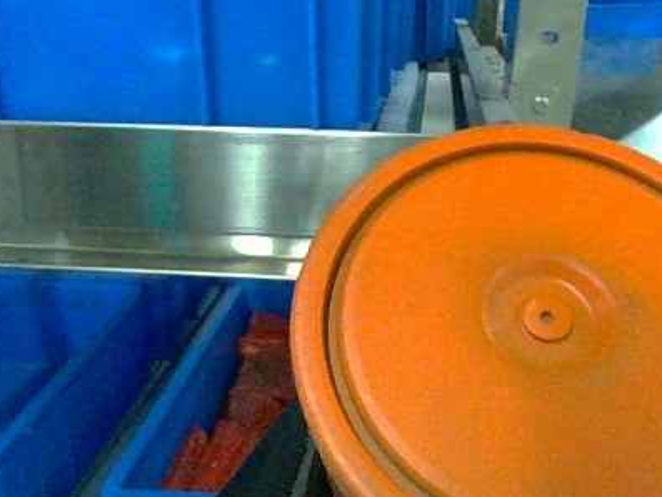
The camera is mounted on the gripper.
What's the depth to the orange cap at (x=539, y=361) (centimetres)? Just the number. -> 6.1
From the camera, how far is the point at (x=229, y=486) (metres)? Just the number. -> 0.080
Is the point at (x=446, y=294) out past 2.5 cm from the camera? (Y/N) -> Y
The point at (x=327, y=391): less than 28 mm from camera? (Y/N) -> N
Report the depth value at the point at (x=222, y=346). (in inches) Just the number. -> 39.0
